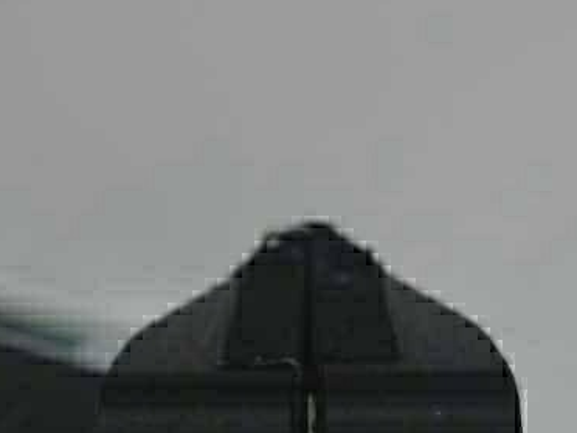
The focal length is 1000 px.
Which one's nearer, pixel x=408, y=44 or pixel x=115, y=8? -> pixel x=408, y=44
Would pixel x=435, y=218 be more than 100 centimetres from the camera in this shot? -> nope
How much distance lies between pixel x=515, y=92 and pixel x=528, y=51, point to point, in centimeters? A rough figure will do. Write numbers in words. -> three centimetres
